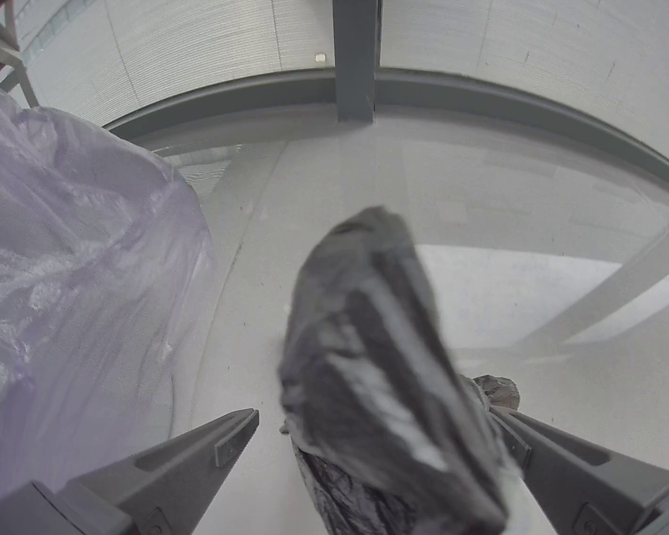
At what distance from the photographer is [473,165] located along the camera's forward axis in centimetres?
31.1

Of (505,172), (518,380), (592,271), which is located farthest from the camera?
(505,172)

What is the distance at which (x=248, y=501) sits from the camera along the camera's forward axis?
0.446 ft

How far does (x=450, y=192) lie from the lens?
0.28 m

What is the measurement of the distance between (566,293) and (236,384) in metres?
0.34

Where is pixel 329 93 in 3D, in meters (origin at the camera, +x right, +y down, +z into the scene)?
(-0.018, -0.351, 0.445)

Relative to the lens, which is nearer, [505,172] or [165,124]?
[505,172]

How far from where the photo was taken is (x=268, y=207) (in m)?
0.29

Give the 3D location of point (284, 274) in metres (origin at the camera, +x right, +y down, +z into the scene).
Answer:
(-0.048, 0.006, 0.235)

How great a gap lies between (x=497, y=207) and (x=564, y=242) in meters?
0.10

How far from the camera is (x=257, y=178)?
1.073 ft

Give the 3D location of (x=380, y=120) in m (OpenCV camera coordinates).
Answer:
(0.075, -0.261, 0.397)

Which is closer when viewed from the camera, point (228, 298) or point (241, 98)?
point (228, 298)

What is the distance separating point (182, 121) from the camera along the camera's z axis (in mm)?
512

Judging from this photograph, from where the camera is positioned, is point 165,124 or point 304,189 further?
point 165,124

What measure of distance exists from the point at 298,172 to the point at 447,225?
20.2 centimetres

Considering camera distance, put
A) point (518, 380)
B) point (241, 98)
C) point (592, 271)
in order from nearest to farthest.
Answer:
1. point (518, 380)
2. point (592, 271)
3. point (241, 98)

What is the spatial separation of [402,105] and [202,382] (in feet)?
1.80

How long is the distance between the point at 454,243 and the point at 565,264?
15.1 cm

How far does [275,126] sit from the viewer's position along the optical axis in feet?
1.38

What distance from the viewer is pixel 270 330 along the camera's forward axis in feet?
0.67

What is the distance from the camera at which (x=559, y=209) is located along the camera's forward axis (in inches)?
10.53

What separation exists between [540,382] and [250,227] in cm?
33.7
